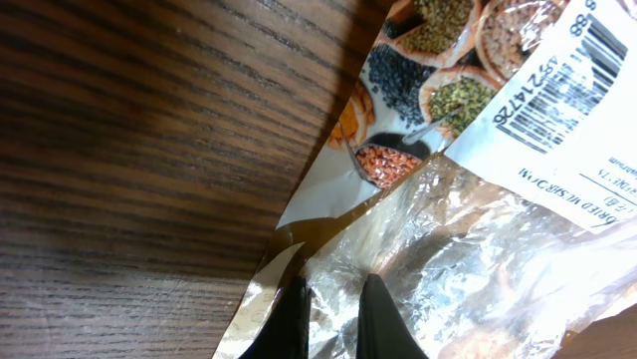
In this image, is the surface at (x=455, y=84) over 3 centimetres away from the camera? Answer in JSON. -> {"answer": true}
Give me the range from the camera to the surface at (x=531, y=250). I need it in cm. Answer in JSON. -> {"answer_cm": 11.6}
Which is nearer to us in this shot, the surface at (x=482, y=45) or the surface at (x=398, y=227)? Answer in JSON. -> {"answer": "surface at (x=482, y=45)"}
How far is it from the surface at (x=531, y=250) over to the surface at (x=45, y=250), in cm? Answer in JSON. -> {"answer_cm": 14.3}
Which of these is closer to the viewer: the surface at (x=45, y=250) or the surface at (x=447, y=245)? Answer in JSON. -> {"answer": "surface at (x=45, y=250)"}
